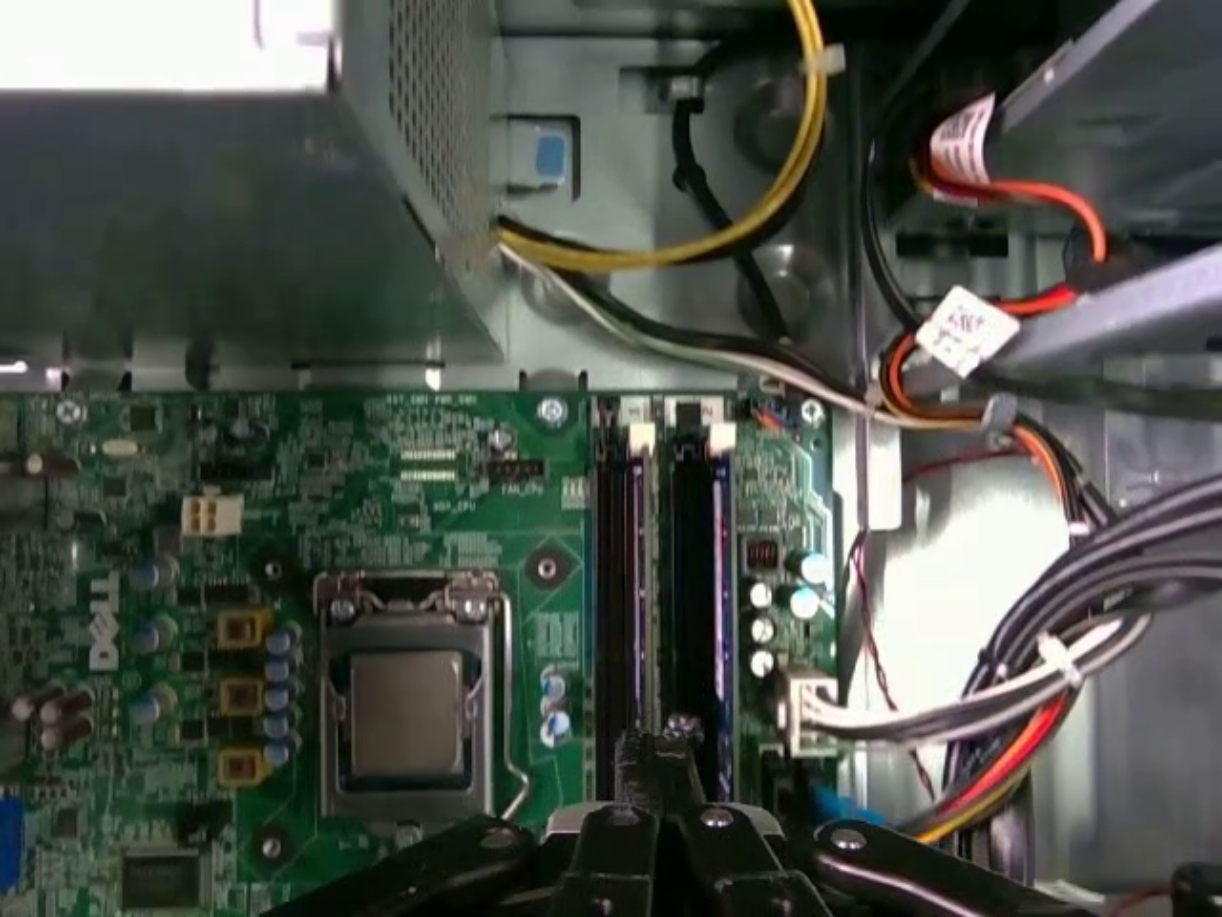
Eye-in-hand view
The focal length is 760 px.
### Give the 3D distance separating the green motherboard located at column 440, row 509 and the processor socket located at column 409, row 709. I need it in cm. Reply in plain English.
Estimated: 5.4 cm.

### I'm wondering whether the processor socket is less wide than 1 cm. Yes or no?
no

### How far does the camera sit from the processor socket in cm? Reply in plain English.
About 20.1 cm.

